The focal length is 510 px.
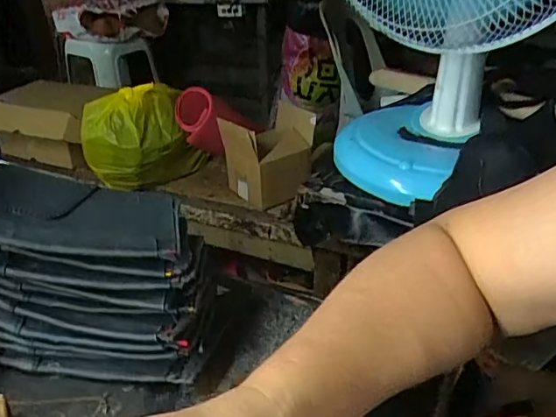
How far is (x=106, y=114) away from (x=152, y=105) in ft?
0.33

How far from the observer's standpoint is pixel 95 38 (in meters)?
2.00

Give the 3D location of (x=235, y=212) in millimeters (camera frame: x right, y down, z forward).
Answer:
(-87, 8, 1051)

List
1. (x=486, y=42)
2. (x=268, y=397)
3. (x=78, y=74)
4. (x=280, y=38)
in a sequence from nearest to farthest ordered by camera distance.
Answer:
1. (x=268, y=397)
2. (x=486, y=42)
3. (x=280, y=38)
4. (x=78, y=74)

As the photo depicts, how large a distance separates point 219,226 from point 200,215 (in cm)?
4.7

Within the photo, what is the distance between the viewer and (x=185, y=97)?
1.09m

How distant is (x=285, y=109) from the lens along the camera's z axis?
1.02m

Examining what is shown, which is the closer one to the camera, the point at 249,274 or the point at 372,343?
the point at 372,343

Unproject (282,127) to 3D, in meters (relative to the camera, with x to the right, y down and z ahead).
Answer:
(0.008, -0.160, 1.004)

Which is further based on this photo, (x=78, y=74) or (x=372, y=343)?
(x=78, y=74)

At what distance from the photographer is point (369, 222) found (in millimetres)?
689

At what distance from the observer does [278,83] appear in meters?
2.26

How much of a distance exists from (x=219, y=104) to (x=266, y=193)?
222 mm

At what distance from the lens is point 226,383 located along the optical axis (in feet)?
1.11

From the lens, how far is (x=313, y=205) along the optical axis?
73.1 centimetres

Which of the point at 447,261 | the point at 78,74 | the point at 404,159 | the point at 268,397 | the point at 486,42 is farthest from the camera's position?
the point at 78,74

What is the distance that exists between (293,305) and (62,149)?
975mm

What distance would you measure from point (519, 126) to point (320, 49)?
4.159ft

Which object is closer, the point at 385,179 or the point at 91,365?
the point at 91,365

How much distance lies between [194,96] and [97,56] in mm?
1217

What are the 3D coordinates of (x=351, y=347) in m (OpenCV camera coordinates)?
(0.038, 0.073, 0.270)

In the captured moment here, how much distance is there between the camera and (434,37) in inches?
24.18

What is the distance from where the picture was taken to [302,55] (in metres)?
1.92
